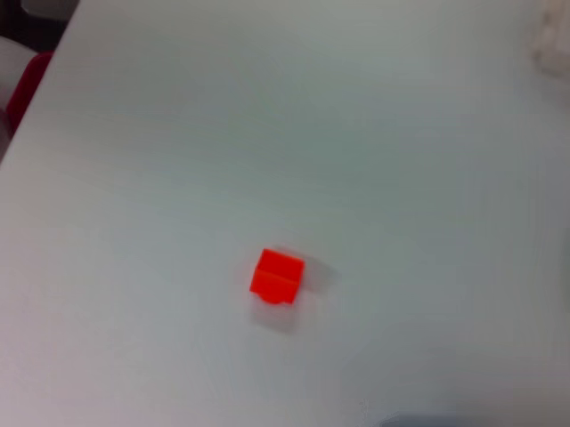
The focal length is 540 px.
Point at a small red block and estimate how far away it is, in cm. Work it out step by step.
Pixel: (276, 282)
Edges: (269, 303), (284, 254)
Size in the image = √((284 - 269)² + (303 - 254)²) = 51 px
True size ≈ 1.7 cm
Distance from the camera = focal length · true size / size in the image = 540 · 1.7 / 51 = 18.0 cm
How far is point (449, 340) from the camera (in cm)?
19.0
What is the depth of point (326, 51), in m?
0.21
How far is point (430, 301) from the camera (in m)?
0.19
